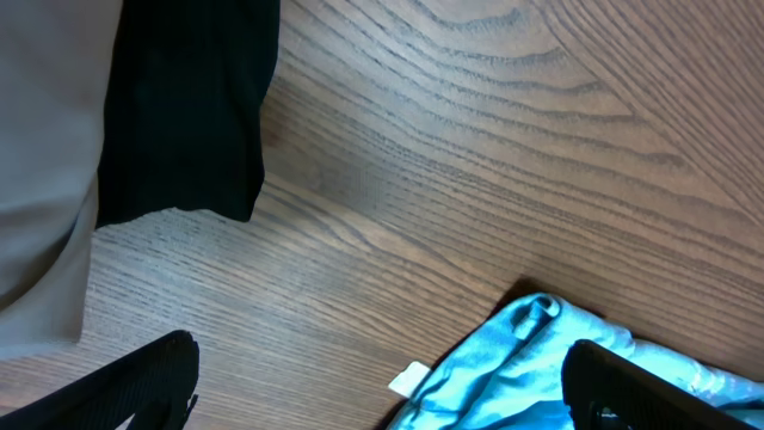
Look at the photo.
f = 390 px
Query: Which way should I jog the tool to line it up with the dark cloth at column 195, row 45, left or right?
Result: Left, I think.
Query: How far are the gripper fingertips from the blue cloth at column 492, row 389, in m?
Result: 0.190 m from the fingertips.
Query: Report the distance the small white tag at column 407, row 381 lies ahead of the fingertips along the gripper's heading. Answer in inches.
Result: Approx. 4.4 in.
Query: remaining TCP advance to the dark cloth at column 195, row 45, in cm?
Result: 4.0 cm more.
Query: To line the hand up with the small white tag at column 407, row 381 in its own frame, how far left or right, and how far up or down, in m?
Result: It's 0.017 m right and 0.139 m down in the gripper's frame.
